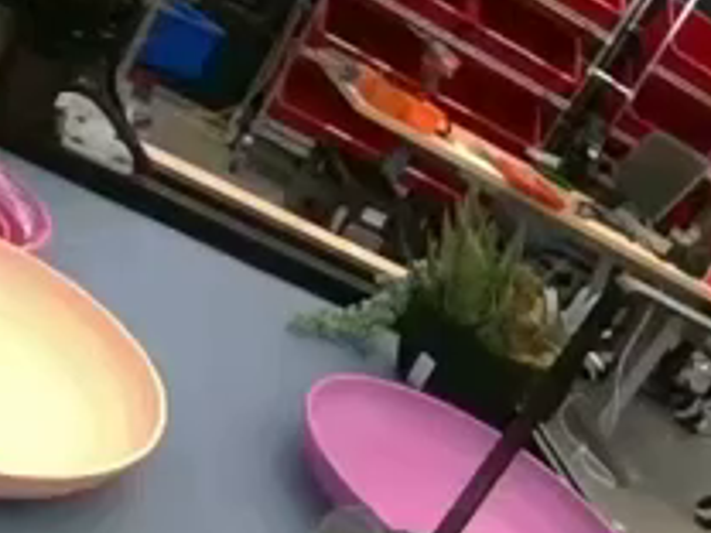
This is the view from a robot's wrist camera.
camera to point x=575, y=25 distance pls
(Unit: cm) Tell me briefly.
The estimated depth of point x=575, y=25 from the camera is 415.2 cm.
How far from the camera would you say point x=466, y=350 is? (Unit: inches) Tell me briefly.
From the viewpoint of this photo, point x=466, y=350 is 26.8 in away.
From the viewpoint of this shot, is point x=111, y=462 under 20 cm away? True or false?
false
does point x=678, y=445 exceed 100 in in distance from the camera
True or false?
true
